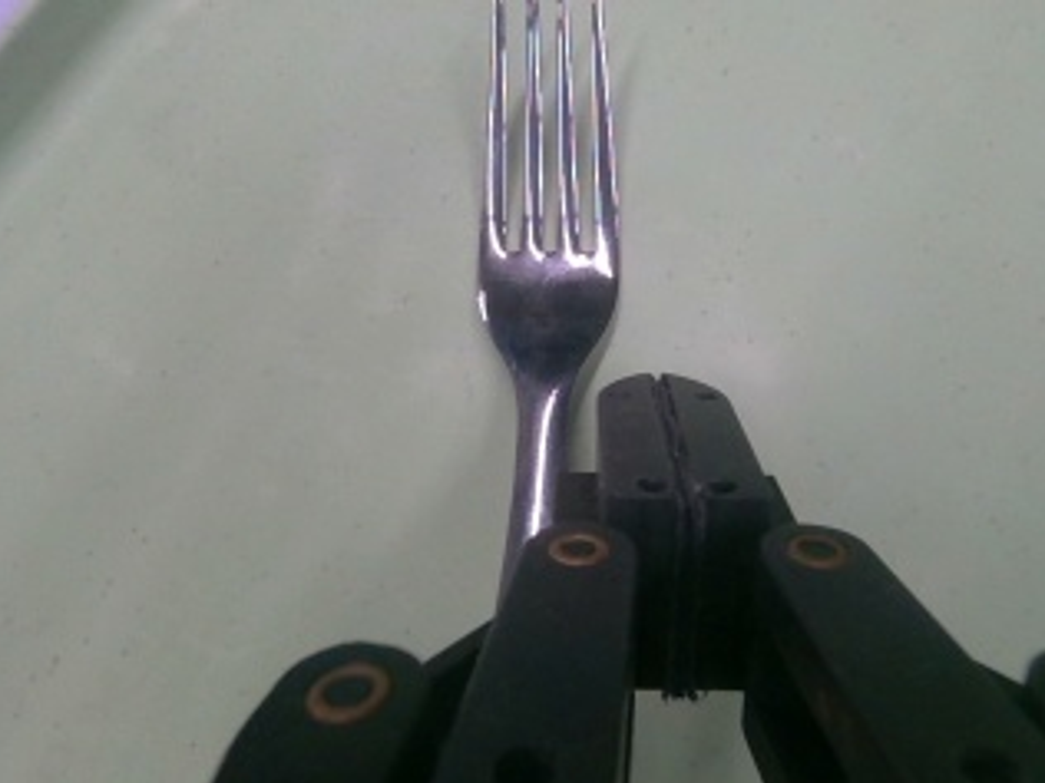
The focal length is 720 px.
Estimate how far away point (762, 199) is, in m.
0.130
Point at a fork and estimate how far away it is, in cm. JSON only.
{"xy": [550, 282], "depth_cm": 12.6}
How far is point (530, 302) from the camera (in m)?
0.125
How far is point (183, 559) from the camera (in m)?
0.114
